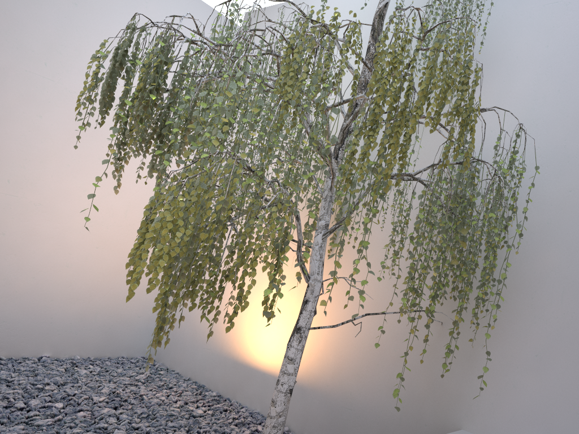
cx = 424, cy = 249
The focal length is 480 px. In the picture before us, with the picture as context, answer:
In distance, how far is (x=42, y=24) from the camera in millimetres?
3382

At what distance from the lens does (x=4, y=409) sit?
103 inches

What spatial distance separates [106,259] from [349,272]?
2228 millimetres

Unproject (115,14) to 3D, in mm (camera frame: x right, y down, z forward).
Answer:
(-2460, -1843, 3739)

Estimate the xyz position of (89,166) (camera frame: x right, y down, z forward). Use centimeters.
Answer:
(-264, -65, 374)

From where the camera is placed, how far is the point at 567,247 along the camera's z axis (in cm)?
247

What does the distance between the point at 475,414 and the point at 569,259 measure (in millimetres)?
958

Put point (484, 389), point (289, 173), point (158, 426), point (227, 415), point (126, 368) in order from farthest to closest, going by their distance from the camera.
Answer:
point (126, 368) > point (227, 415) > point (158, 426) > point (484, 389) > point (289, 173)

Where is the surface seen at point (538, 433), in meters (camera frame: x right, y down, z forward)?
(0.59, 0.92, 2.36)

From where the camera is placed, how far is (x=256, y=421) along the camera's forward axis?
3.28m

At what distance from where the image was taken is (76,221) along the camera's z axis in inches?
146

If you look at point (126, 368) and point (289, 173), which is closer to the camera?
point (289, 173)

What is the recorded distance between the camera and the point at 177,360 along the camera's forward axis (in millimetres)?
4082

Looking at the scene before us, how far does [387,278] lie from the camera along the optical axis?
3.06 m

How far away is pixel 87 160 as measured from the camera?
3724mm

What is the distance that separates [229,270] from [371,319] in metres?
1.38

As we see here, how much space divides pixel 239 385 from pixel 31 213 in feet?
6.50

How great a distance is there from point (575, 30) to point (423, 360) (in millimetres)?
2068

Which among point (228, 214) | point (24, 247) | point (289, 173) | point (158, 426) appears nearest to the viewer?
point (228, 214)

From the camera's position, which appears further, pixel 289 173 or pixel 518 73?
pixel 518 73

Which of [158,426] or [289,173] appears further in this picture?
[158,426]

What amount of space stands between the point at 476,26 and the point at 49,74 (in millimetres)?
3086

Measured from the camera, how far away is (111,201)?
3.90m
